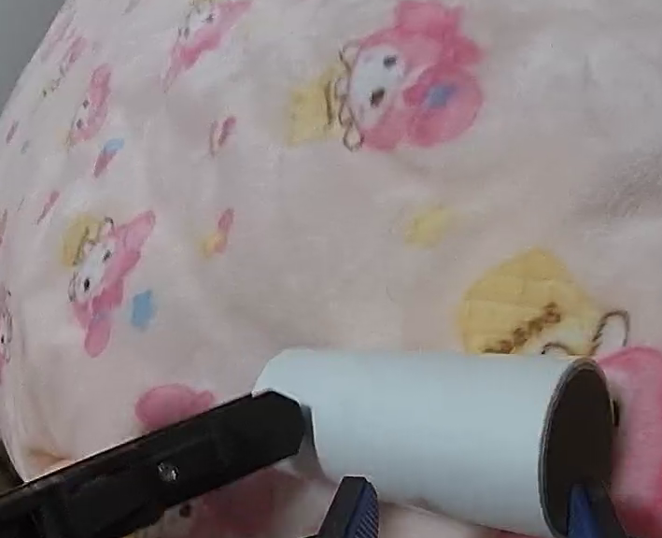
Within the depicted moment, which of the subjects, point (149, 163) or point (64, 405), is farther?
point (149, 163)

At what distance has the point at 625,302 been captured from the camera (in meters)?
0.131

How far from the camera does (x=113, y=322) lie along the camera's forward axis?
0.286 meters

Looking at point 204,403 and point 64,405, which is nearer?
point 204,403

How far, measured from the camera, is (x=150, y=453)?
133 mm

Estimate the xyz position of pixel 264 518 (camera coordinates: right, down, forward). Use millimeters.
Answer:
(-26, 85, 187)

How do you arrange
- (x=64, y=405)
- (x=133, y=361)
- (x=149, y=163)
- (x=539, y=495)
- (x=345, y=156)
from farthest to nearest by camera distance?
(x=149, y=163)
(x=64, y=405)
(x=133, y=361)
(x=345, y=156)
(x=539, y=495)

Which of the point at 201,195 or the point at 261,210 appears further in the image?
the point at 201,195

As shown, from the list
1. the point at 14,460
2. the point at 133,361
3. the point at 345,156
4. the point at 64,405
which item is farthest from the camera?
the point at 14,460

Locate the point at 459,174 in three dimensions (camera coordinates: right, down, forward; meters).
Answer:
(0.040, -0.031, 0.181)

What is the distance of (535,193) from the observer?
6.32 inches

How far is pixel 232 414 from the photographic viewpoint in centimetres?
14.3

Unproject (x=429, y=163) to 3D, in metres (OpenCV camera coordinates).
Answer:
(0.032, -0.036, 0.191)

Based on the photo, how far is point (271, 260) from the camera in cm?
22.4

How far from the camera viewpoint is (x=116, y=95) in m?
0.418

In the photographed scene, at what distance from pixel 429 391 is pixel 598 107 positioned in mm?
103

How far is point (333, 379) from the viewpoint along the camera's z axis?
15.0cm

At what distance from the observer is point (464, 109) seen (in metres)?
0.191

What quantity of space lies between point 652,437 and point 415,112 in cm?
14.0

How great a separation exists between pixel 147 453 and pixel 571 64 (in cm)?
17.0

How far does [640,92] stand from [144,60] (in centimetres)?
36.6

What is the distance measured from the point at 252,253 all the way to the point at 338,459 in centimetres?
11.2

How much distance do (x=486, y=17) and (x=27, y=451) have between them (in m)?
0.368
